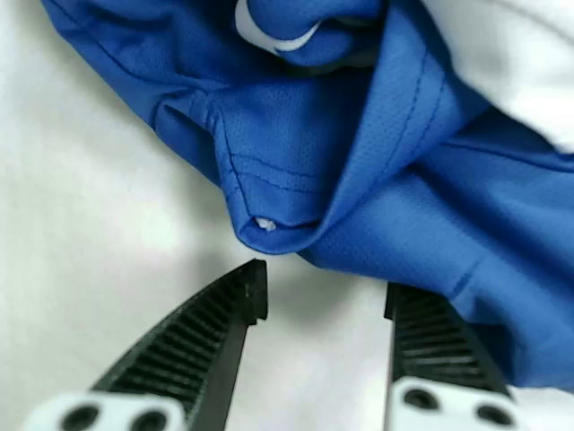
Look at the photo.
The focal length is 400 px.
Between the spot at pixel (137, 205) and the spot at pixel (548, 178), the one lying at greater depth is the spot at pixel (137, 205).
The distance between the lens and the spot at pixel (38, 86) is 0.166 m.
In camera coordinates, the spot at pixel (30, 313) has a depth of 0.152 m.
The distance from the camera to the spot at pixel (255, 327) is 0.145 m.
The z-distance from the camera to the spot at pixel (112, 158) is 0.159 m.
The distance from the camera to the spot at pixel (122, 114) is 0.161 m.
